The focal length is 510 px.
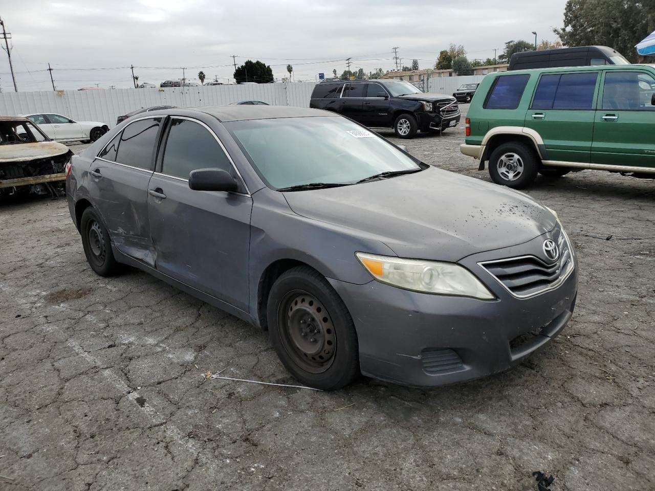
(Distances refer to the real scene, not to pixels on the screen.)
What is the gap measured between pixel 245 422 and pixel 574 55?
48.7 feet

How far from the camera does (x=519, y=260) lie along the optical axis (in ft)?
8.63

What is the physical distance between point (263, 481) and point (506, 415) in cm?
131

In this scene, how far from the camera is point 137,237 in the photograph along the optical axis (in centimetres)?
421

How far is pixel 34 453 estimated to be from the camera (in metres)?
2.56

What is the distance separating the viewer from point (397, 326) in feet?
8.05

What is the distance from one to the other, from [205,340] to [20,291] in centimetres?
239

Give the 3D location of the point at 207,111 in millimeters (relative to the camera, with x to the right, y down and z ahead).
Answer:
(-920, -1030, 3893)

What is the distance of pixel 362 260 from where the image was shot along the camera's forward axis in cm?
255

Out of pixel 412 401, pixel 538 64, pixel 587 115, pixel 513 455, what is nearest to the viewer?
pixel 513 455

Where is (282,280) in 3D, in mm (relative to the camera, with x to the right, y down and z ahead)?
(-260, 201, 2916)

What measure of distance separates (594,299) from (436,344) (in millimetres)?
2287

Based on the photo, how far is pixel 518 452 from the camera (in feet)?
7.88

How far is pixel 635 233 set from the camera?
18.9 feet

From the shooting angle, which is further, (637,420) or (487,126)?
(487,126)

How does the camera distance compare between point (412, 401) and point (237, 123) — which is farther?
point (237, 123)

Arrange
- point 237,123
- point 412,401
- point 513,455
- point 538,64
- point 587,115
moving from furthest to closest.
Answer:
point 538,64
point 587,115
point 237,123
point 412,401
point 513,455

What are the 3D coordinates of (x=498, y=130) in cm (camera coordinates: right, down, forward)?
(280, -188, 832)

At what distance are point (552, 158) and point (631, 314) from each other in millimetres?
4724

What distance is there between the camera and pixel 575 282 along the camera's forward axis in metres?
3.04

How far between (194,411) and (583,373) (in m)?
2.29

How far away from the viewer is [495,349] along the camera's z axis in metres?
2.50
